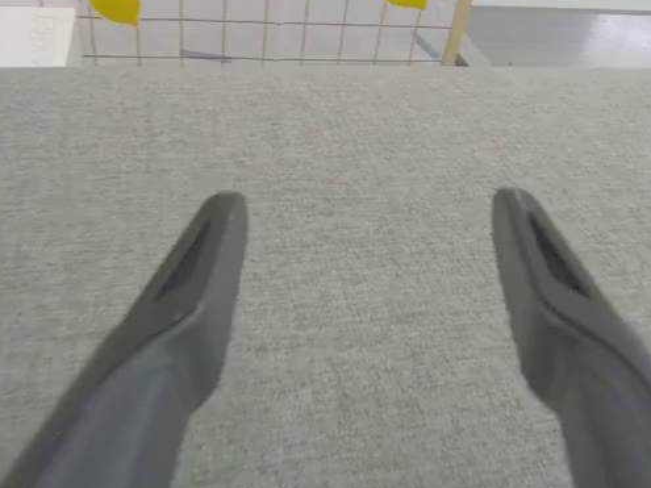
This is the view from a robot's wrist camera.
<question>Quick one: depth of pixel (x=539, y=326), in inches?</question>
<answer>3.2 in</answer>
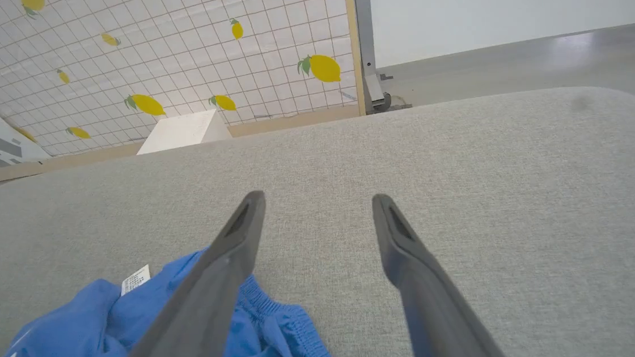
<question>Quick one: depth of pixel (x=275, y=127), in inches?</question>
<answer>36.7 in</answer>
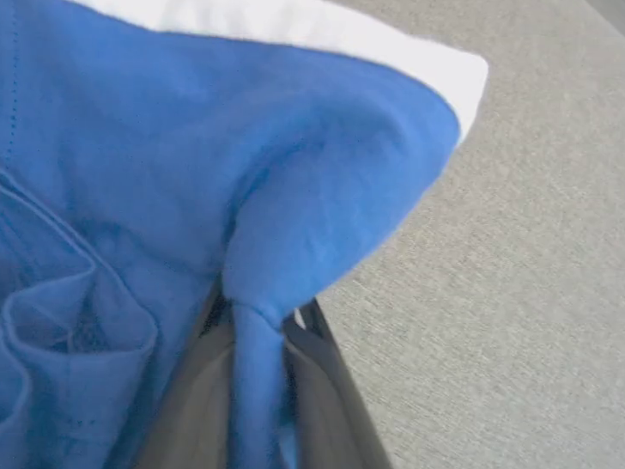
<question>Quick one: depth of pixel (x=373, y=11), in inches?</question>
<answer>8.3 in</answer>
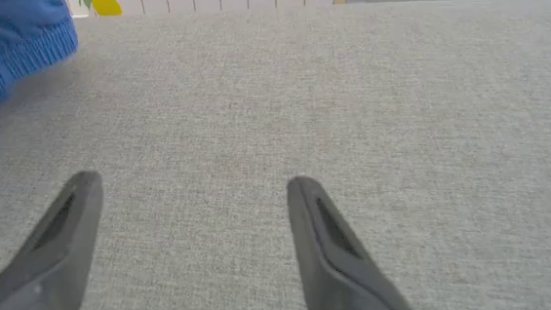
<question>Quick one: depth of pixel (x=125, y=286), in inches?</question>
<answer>6.4 in</answer>
